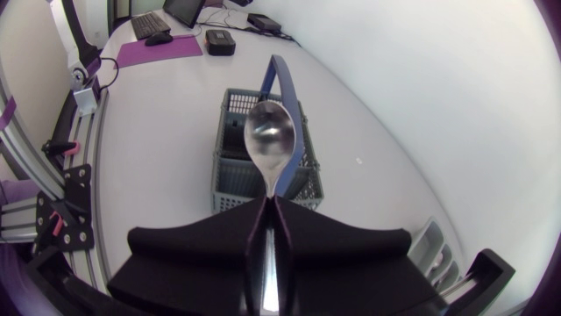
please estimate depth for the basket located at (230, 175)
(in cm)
29.3
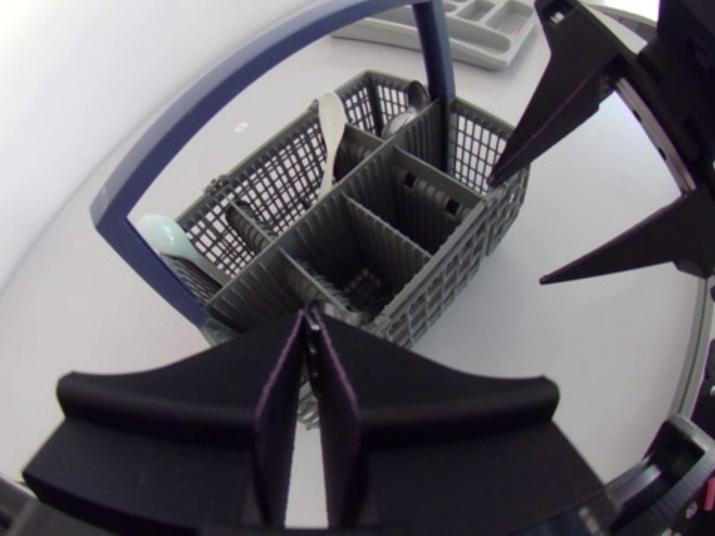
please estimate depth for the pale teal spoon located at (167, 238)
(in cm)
19.2
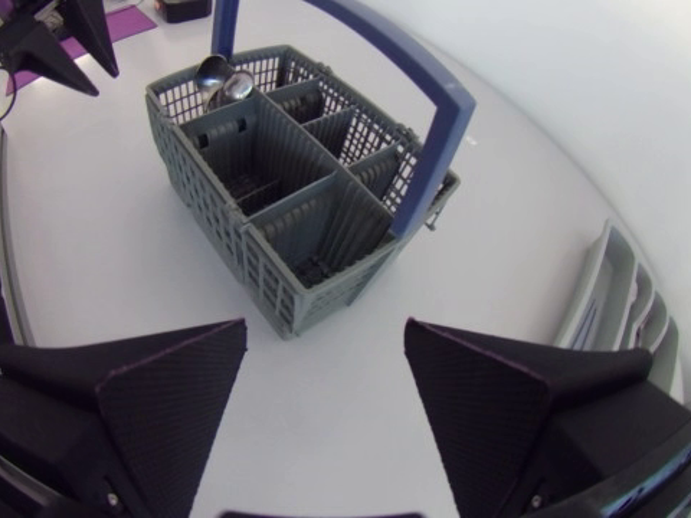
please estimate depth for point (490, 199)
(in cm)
41.3
